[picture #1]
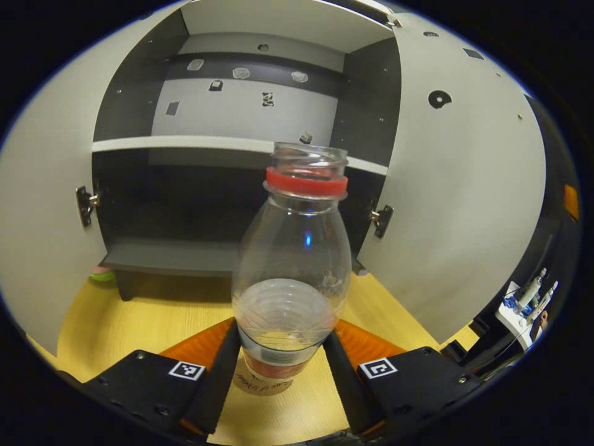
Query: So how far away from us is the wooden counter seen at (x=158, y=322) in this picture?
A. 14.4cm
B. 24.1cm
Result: B.
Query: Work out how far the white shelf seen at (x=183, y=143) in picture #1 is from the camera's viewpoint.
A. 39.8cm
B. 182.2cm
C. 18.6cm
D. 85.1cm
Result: C.
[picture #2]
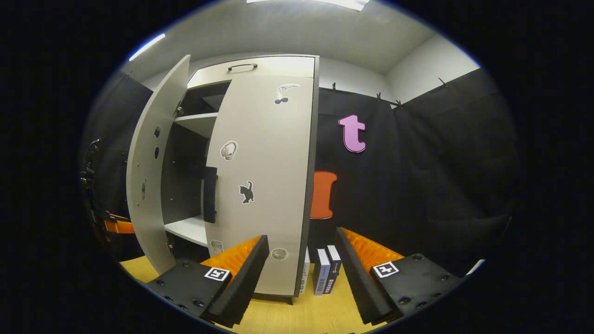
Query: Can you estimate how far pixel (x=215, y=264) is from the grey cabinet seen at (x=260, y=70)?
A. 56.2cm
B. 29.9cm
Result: A.
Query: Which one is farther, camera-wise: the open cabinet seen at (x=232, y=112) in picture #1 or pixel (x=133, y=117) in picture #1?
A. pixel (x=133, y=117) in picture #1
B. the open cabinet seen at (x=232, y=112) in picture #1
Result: B.
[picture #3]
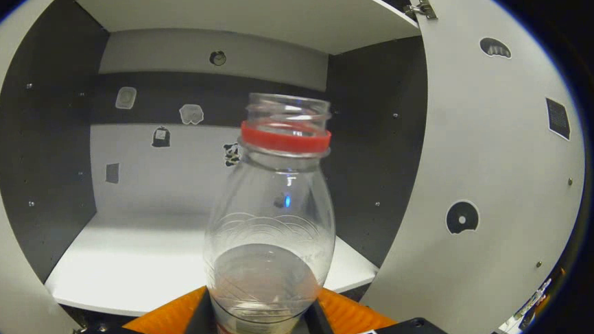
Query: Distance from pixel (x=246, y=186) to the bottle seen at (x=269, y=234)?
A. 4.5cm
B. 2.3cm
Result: B.
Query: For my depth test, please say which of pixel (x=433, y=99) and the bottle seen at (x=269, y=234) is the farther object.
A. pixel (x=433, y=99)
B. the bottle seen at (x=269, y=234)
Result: A.
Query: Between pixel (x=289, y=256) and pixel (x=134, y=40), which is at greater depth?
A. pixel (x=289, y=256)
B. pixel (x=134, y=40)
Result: B.
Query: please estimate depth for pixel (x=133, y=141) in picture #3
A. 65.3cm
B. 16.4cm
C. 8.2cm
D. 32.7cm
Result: D.
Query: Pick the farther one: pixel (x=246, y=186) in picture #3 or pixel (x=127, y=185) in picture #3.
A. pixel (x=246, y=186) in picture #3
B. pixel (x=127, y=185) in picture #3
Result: B.
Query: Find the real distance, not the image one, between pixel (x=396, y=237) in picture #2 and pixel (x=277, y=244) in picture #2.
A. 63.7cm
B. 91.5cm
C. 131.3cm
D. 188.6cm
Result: B.
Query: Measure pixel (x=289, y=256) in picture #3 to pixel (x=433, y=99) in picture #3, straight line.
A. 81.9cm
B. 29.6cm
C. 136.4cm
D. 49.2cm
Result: B.
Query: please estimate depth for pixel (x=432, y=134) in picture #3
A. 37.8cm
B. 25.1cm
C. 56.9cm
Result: B.
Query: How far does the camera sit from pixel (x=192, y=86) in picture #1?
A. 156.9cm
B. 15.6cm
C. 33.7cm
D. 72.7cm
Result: C.
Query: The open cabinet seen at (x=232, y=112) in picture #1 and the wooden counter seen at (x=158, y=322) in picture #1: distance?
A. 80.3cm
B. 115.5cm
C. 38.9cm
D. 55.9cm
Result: D.
